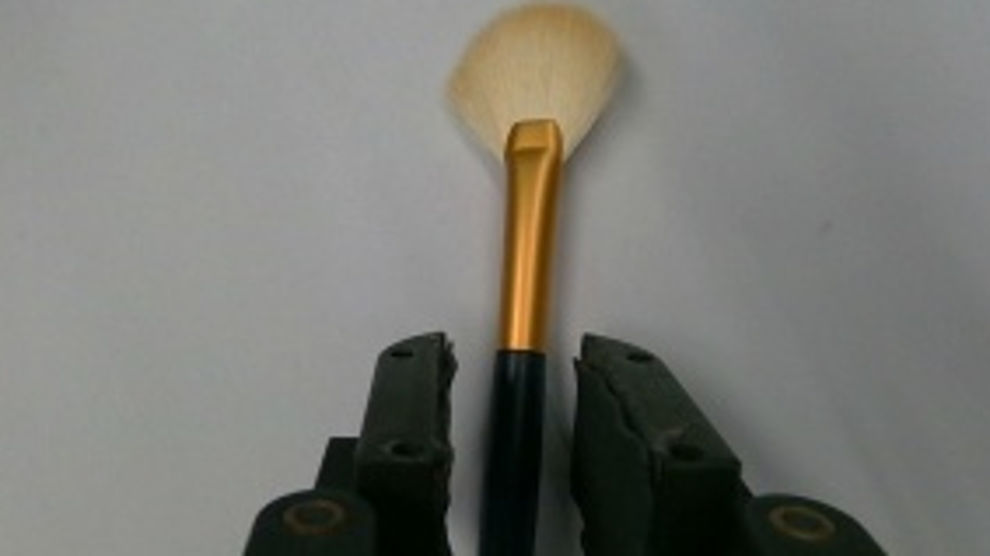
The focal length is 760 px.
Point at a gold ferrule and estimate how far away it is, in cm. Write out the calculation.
Pixel: (533, 152)
Endpoints: (529, 347), (534, 124)
Size in the image = √((534 − 529)² + (347 − 124)²) = 223 px
Physical size ≈ 3.3 cm
Distance from the camera = focal length × physical size / size in the image = 760 × 3.3 / 223 = 11.2 cm
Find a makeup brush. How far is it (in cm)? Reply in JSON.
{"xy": [536, 68], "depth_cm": 11.3}
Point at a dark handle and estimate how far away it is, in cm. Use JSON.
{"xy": [512, 470], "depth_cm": 10.6}
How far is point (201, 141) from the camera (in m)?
0.13
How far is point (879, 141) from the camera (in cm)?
11.3
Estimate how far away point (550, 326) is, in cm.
11.5
